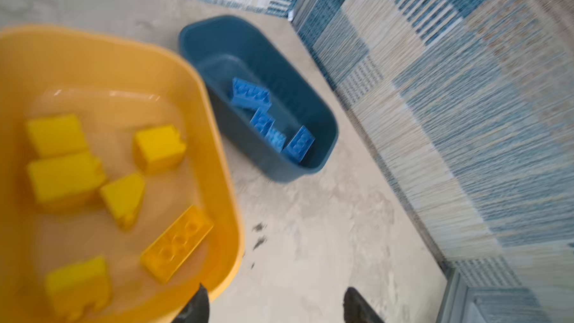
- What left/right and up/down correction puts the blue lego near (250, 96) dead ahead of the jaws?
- 3.5 cm left, 3.8 cm up
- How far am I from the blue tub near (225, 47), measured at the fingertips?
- 37.0 cm
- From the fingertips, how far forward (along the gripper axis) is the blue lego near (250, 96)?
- 29.3 cm
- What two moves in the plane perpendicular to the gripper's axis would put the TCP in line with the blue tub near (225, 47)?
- 7.8 cm left, 10.4 cm up
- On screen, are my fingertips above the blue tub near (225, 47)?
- no
